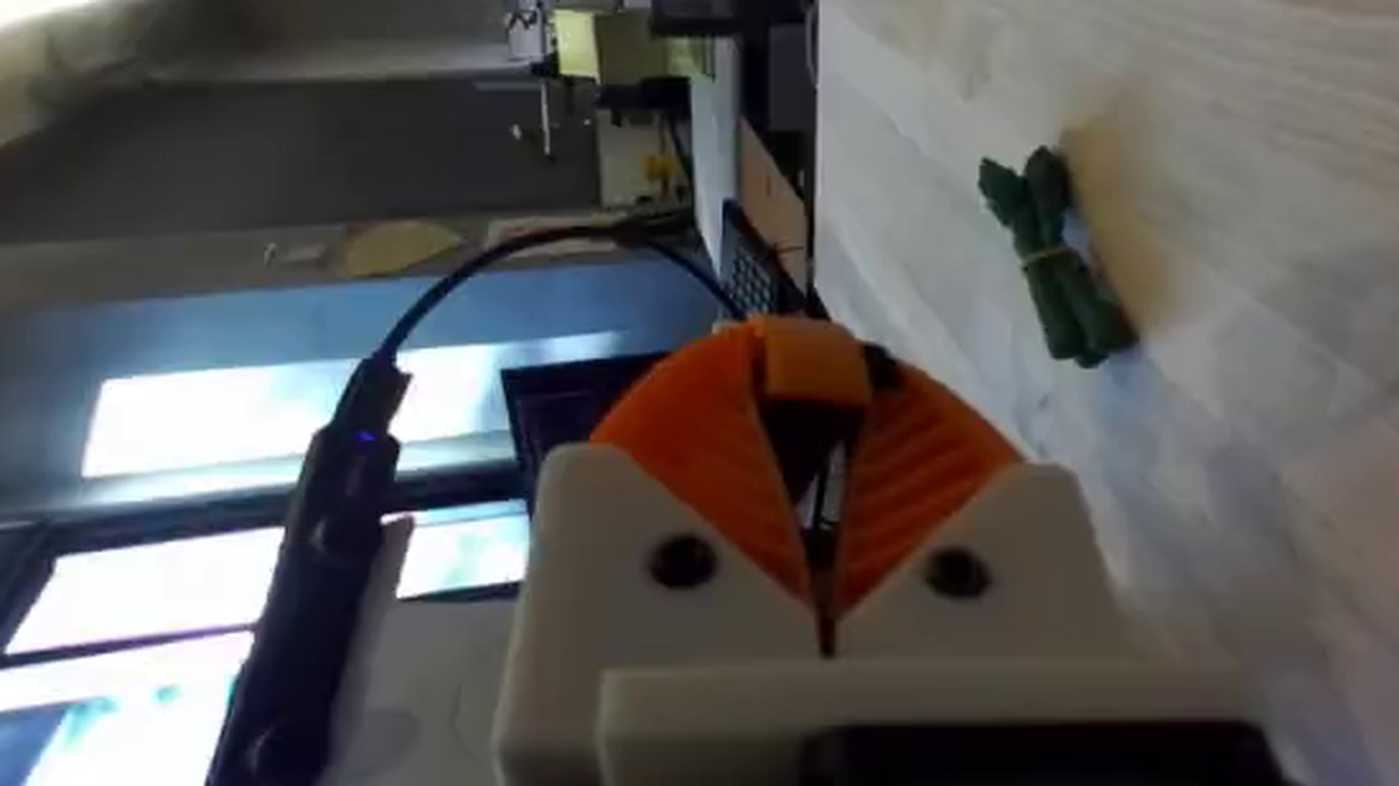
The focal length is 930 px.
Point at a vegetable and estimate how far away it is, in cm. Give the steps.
Location: (1061, 265)
Endpoints: (1020, 168), (1098, 362)
Apparent span = sqrt((1098 - 1020)^2 + (362 - 168)^2) = 209 px
Actual span ≈ 8.7 cm
Depth = focal length * actual span / apparent span = 930 * 8.7 / 209 = 38.7 cm
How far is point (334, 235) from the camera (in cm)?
305.9
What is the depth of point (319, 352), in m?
2.961
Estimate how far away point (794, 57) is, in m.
1.094
